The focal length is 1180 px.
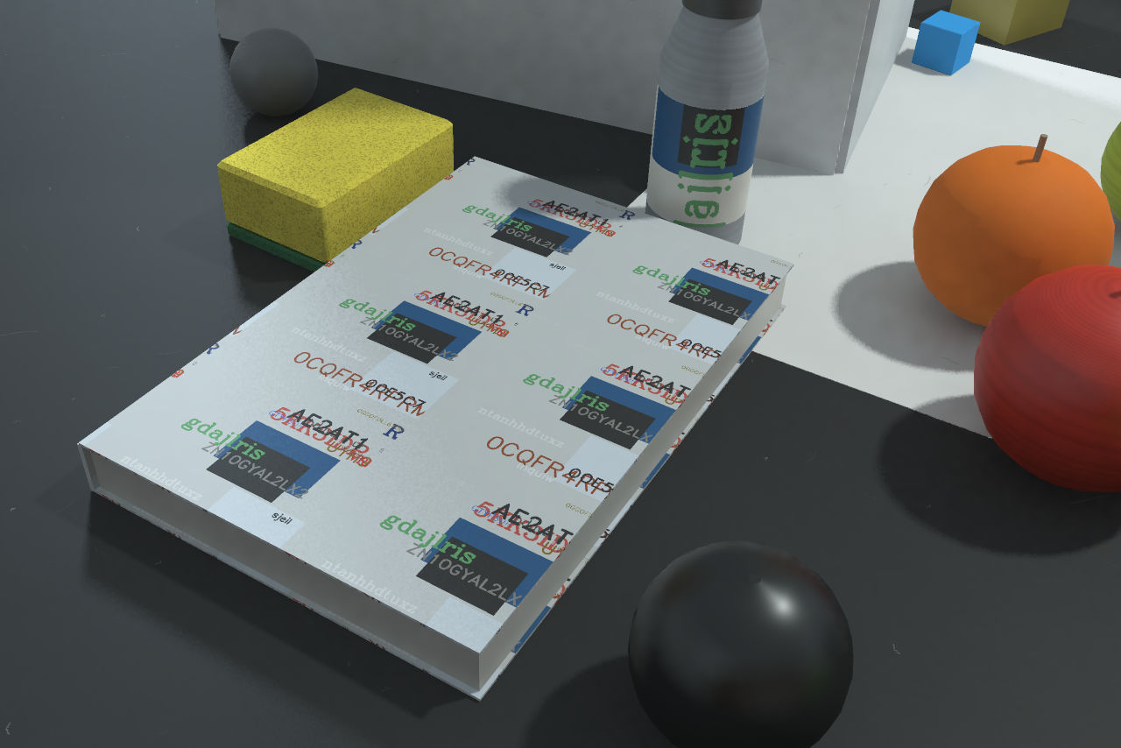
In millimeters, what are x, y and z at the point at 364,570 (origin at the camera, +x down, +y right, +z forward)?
(55, -54, 328)

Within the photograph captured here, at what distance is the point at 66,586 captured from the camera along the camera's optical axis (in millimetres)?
347

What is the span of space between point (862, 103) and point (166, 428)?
34.8cm

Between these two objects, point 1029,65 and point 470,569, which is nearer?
point 470,569

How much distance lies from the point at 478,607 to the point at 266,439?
0.310 feet

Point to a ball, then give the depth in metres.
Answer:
[273,72], 0.548 metres

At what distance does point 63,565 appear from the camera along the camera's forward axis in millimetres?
353

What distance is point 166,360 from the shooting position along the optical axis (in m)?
0.429

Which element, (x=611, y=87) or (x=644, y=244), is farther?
(x=611, y=87)

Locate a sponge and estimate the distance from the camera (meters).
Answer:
(333, 176), 0.466 meters

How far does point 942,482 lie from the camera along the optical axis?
39.5 centimetres

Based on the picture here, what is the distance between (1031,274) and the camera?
421 millimetres

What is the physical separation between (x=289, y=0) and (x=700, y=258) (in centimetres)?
29.1

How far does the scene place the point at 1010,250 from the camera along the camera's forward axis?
0.420 m

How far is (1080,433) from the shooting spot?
356 millimetres

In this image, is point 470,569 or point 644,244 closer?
point 470,569

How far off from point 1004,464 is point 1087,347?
63mm

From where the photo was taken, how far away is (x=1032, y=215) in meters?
0.418

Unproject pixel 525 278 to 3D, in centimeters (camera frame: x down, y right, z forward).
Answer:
(-3.5, -1.3, 44.0)
